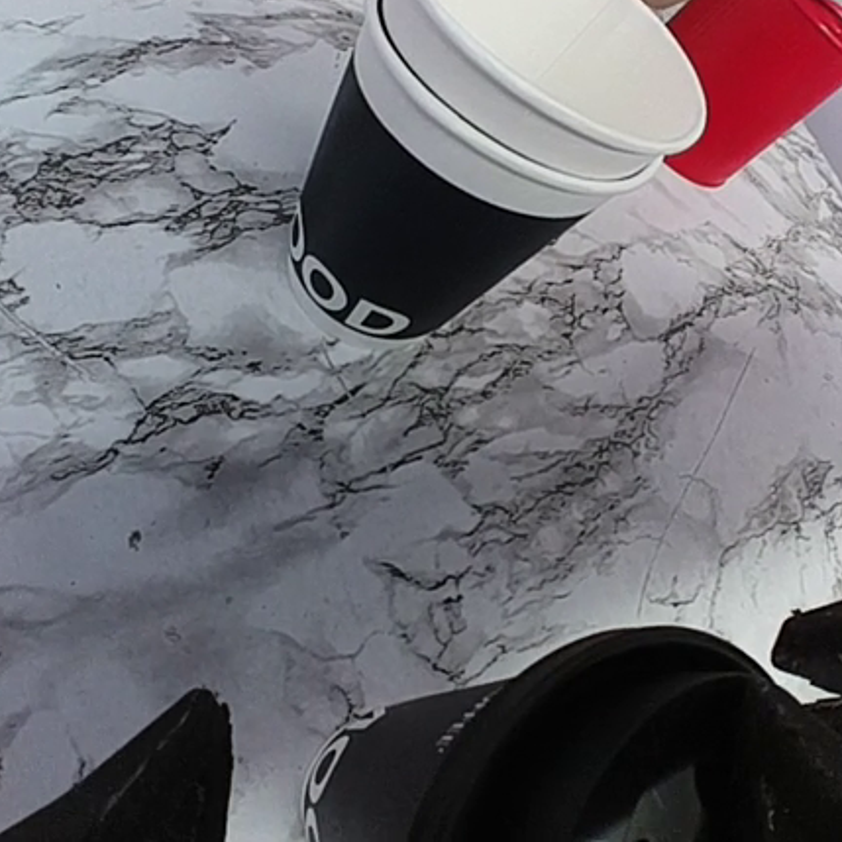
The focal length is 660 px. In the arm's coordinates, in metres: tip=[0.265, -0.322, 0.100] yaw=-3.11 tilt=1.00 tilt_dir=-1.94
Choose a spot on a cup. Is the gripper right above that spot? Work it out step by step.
Cup: pixel (515, 28)
Going straight down, the gripper lands at: (479, 728)
Offset right in the image: about 0.015 m
Offset up in the image: about 0.181 m
Image right, in the arm's axes = (cos(yaw), sin(yaw)) = (cos(-3.11), sin(-3.11)) = (-1.000, -0.032)
Image up, in the arm's axes = (-sin(yaw), cos(yaw)) = (0.032, -1.000)
Move = offset right * image right + offset up * image up = 0.015 * (-1.000, -0.032) + 0.181 * (0.032, -1.000) = (-0.009, -0.181) m
New position = tip + move = (0.265, -0.322) + (-0.009, -0.181) = (0.256, -0.503) m
Length of the move = sqrt((-0.009)^2 + (-0.181)^2) = 0.181 m
Lined up (within 0.02 m)? 0.181 >= 0.02, so no
